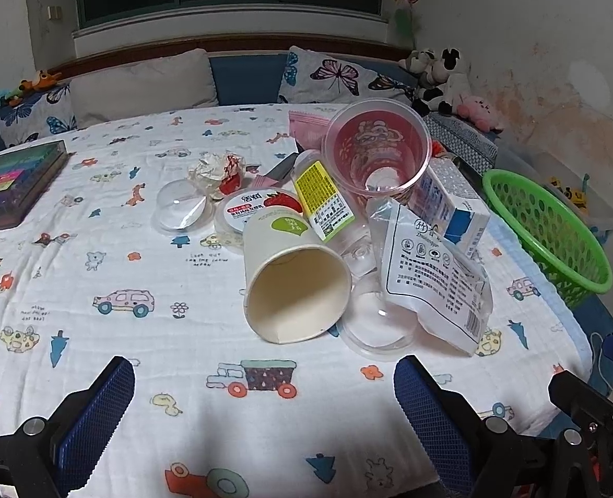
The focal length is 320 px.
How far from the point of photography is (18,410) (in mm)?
131

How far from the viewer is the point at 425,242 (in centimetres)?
20.5

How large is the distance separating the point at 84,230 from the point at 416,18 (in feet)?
6.661

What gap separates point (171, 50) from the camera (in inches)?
50.67

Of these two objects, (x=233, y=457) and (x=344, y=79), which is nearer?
(x=233, y=457)

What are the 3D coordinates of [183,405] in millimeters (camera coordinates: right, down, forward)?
(-73, 95, 167)

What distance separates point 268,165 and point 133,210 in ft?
0.596

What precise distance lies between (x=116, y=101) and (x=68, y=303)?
112.6cm

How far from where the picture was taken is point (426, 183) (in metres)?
0.305

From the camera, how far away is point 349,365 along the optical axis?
0.203m

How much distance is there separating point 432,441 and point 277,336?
148 millimetres

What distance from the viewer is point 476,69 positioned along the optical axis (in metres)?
1.180

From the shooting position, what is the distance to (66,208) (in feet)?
1.046

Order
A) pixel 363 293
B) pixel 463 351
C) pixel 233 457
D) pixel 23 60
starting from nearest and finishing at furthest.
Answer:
pixel 233 457
pixel 463 351
pixel 363 293
pixel 23 60

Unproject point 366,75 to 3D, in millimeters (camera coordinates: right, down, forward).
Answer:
(283, -757, 1249)

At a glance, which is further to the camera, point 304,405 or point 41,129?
point 41,129

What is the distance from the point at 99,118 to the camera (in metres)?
0.992

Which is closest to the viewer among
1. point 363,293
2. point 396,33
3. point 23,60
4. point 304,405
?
point 304,405

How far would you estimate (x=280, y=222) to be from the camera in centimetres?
21.5

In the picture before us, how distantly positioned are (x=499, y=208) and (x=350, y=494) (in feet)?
1.205

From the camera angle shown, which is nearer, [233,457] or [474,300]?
[233,457]

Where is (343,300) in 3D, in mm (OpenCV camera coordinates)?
(25, 33, 206)

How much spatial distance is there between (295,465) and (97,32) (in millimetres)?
2318
